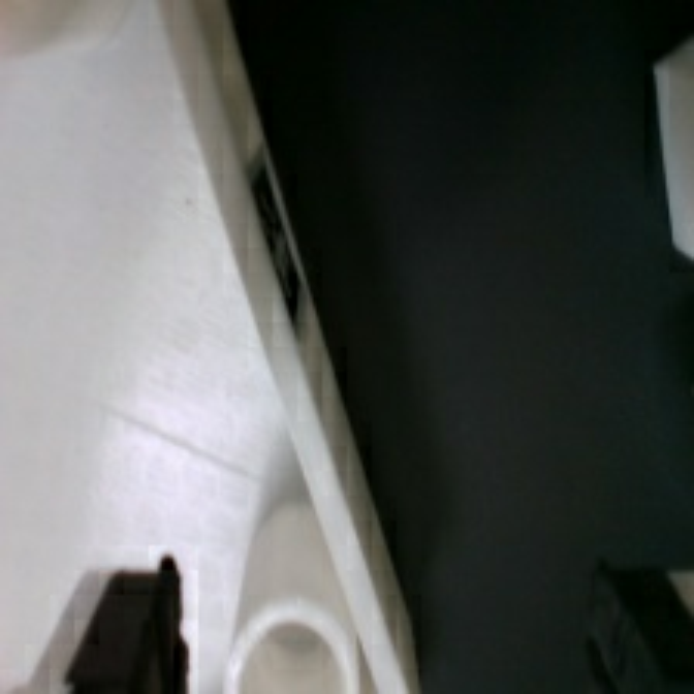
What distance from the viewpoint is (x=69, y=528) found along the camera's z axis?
14.3 cm

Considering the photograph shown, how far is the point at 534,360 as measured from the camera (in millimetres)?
139

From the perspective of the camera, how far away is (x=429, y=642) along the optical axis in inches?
6.19

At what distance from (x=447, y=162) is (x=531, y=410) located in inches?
1.91

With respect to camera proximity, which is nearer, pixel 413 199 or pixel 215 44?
pixel 215 44

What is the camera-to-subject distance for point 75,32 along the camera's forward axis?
10.8 cm

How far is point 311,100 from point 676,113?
0.091 meters

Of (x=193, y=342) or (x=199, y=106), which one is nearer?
(x=199, y=106)

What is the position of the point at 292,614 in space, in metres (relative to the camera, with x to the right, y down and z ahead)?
(-0.015, 0.038, 0.121)

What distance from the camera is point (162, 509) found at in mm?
143

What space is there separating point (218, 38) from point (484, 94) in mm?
65

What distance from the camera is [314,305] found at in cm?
13.3

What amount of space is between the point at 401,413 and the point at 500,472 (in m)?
0.032

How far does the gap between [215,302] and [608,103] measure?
10.6cm

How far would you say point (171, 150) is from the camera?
123 mm

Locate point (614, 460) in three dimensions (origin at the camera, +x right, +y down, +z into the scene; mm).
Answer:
(78, 20, 147)

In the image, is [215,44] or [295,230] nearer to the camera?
[215,44]

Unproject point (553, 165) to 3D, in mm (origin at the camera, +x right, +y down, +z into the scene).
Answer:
(53, -26, 129)

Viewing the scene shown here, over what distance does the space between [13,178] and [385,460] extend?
0.347 feet

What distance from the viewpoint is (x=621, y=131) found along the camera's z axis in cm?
12.7

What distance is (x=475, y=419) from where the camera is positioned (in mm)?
142
